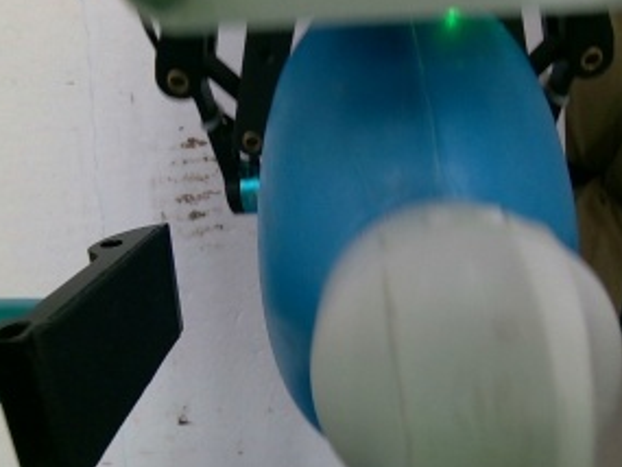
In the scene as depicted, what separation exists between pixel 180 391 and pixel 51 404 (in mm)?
268

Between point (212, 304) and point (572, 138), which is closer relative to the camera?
point (212, 304)

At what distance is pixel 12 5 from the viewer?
0.311 meters

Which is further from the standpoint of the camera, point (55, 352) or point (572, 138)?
point (572, 138)

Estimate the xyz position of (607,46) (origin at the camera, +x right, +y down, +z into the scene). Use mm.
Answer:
(75, -48, 113)

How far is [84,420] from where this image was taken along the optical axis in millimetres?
72

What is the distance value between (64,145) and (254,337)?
170mm

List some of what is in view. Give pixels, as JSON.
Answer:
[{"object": "blurred white cap", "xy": [463, 348]}]

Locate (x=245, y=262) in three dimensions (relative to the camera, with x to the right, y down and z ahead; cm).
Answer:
(-4.1, 1.9, 30.9)

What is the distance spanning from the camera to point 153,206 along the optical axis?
311 millimetres

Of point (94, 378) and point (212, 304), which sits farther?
point (212, 304)

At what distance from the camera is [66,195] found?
1.032 ft

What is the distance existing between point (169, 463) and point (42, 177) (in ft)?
0.660

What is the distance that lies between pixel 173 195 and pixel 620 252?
0.378m

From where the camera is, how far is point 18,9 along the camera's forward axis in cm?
31.1

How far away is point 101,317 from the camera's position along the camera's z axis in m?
0.078

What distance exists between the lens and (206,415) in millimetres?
317

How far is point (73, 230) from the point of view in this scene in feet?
1.035
